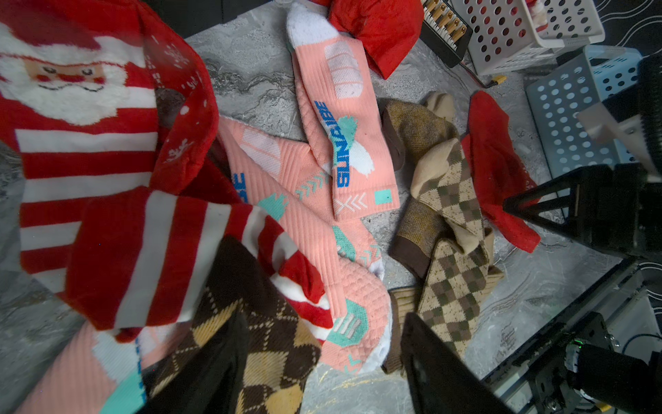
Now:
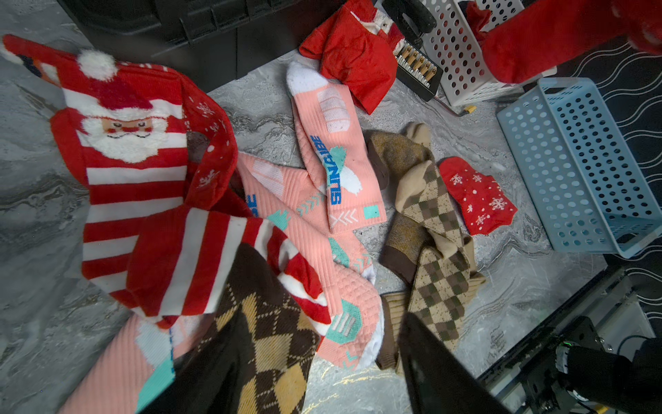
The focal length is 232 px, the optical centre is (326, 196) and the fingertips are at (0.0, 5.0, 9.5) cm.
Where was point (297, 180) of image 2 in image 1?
[297, 156]
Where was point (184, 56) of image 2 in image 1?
out of view
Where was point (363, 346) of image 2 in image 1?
[369, 352]
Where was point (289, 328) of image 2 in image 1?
[284, 344]
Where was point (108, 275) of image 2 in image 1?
[54, 269]
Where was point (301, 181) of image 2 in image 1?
[301, 157]
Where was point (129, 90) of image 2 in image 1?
[58, 17]
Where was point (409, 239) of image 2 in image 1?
[424, 229]
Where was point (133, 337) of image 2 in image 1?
[89, 346]
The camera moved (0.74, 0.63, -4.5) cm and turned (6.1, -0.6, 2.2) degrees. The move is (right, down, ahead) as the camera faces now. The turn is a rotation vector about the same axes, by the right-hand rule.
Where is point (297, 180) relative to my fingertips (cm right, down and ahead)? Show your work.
Match in image 1: (297, 156)
Lens distortion: small
Without the rotation = (297, 156) rotated by (-6.1, 0.6, -2.2) degrees = (299, 182)
Shift in x = 299 - 297 = 2 px, too small to triangulate
Estimated depth: about 27.4 cm
Right of the camera = (x - centre x) * depth / focal length = (297 - 326) * 27.4 / 232 = -3.4 cm
Down from the camera = (y - centre y) * depth / focal length = (180 - 196) * 27.4 / 232 = -1.9 cm
From the fingertips = (right, down, depth) - fingertips = (-3.4, -1.9, 27.4) - (0.0, 5.0, 9.5) = (-3.4, -6.9, 17.9) cm
Between the fingers? no
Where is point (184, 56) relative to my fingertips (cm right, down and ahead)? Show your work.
Match in image 1: out of view, so can't triangulate
Estimated depth: about 20.2 cm
Right of the camera: about -12.4 cm
Down from the camera: about -11.5 cm
From the fingertips = (right, down, depth) - fingertips = (-12.4, -11.5, 20.2) - (0.0, 5.0, 9.5) = (-12.4, -16.5, 10.7) cm
Between the fingers? no
